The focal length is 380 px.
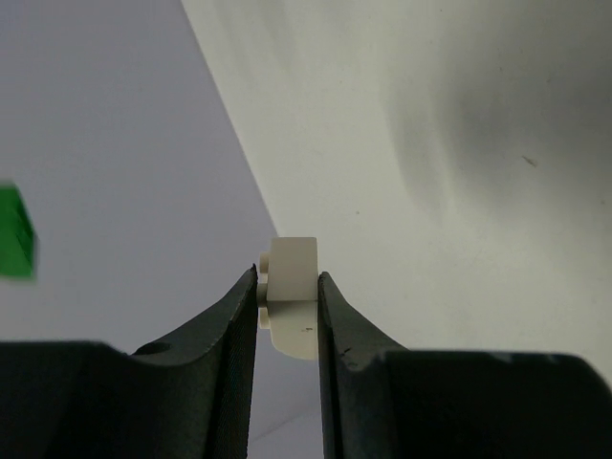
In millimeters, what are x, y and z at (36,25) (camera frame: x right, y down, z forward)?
(-382, -294, 528)

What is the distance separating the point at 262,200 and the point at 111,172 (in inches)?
10.16

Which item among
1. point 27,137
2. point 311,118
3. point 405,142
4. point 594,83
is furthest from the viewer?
point 27,137

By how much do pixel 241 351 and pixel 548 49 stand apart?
0.426 ft

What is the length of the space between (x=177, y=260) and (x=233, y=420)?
62.3 centimetres

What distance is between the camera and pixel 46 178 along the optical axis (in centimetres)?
57.3

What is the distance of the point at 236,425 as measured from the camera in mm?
93

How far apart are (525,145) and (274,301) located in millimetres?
110

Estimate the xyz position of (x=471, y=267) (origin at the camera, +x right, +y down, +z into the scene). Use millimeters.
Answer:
(91, 19, 204)

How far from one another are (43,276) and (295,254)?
0.622 metres

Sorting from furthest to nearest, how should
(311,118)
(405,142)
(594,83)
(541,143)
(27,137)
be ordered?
1. (27,137)
2. (311,118)
3. (405,142)
4. (541,143)
5. (594,83)

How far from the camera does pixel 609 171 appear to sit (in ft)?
0.379

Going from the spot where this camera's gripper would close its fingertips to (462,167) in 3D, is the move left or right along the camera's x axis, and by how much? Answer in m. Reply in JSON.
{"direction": "right", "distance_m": 0.080}

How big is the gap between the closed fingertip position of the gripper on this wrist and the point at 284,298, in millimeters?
15

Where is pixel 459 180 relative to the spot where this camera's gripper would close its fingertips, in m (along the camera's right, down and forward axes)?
(0.081, -0.043, 0.032)

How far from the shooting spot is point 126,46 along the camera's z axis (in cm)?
57.2

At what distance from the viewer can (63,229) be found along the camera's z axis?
59.7 cm

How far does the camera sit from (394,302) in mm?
332

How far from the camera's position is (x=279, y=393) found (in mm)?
821

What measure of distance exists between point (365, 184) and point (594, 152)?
170 mm

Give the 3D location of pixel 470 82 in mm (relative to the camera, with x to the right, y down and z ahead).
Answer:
(67, -60, 149)

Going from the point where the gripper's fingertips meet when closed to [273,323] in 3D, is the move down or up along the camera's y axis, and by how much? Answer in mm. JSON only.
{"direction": "down", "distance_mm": 18}

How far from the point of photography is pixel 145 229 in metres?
0.643

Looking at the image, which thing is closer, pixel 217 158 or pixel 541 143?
pixel 541 143

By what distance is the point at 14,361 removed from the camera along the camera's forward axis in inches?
1.29

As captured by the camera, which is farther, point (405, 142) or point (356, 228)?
point (356, 228)

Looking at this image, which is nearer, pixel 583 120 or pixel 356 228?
pixel 583 120
